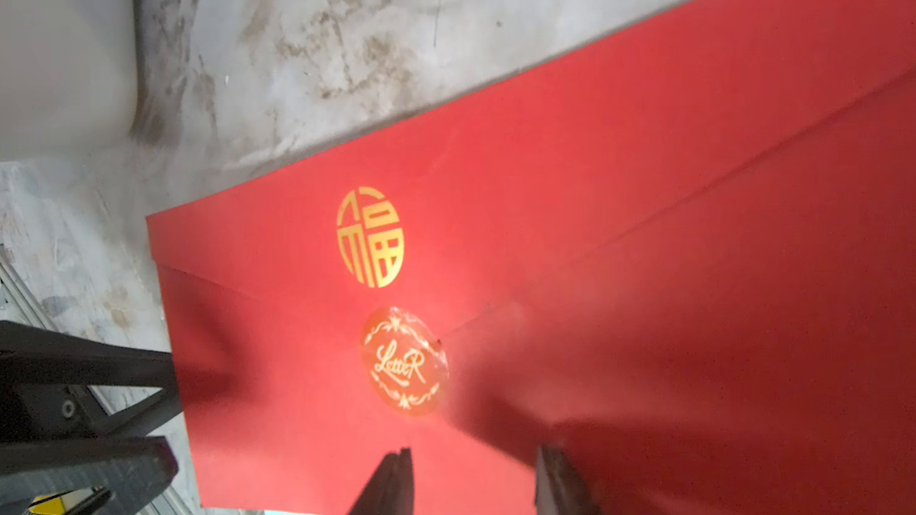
[request] Suppose the round seal was accidentally set down in the red envelope's spot. To return it, should it go right or left in this view?
[reply] Left.
[request] Spin the picture half a turn in its own plane. Which side of the red envelope is the round seal on then, left or right?
[reply] Right.
[request] If a flash went off at the camera, which object would its light reach last, the round seal or the red envelope?
[reply] The round seal.
[request] With one ping from a sonar on the camera, would it pick up the echo off the red envelope before the one off the round seal?
[reply] Yes.
